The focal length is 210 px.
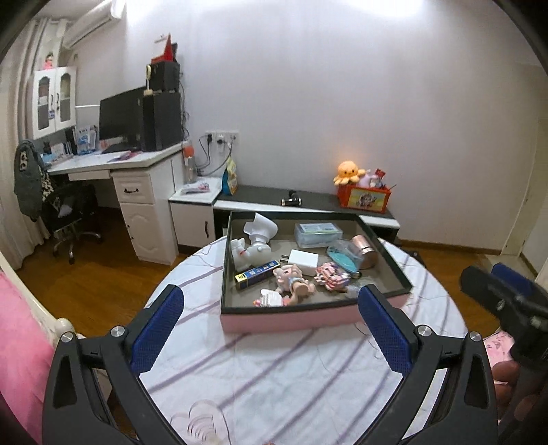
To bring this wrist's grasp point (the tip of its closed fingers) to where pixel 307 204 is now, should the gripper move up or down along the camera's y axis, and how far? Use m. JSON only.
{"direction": "up", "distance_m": 0.164}

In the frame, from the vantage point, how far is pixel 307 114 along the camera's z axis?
1234 mm

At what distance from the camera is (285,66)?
1075 mm

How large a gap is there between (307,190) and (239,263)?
125.9cm

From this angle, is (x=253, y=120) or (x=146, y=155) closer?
(x=146, y=155)

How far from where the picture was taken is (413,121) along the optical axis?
3.707 feet

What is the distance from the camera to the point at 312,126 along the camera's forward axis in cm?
127.4

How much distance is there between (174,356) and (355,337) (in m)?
0.245

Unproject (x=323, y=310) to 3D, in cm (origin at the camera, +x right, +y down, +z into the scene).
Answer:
(6.9, 10.8, 24.5)

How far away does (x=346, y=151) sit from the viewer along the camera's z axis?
1330 mm

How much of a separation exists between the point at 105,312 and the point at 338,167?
1806 mm

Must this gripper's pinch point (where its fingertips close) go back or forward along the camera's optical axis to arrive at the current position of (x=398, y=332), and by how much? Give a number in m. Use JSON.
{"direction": "back", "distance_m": 0.067}

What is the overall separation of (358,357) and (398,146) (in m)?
1.515

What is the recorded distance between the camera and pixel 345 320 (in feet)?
0.865

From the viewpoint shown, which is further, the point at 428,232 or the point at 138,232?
the point at 428,232

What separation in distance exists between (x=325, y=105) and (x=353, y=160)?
426 millimetres

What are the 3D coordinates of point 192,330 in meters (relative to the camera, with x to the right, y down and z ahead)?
(-0.103, 0.143, 0.247)

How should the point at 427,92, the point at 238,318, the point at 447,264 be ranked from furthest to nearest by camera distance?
the point at 447,264 > the point at 427,92 > the point at 238,318

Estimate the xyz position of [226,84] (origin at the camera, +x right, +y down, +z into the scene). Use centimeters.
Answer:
(-28.4, -94.5, 116.3)

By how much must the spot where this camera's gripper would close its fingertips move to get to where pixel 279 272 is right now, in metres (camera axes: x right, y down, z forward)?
(0.016, 0.036, 0.185)

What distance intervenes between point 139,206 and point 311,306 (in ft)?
3.886

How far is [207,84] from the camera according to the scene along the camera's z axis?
3.831 ft

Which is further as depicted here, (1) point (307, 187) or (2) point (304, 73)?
(1) point (307, 187)

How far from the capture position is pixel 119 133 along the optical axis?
1.203 m

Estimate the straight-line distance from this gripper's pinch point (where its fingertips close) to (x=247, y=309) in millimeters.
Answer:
120

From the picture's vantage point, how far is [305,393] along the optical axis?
0.184m

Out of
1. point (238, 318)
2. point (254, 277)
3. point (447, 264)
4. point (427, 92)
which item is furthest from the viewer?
point (447, 264)
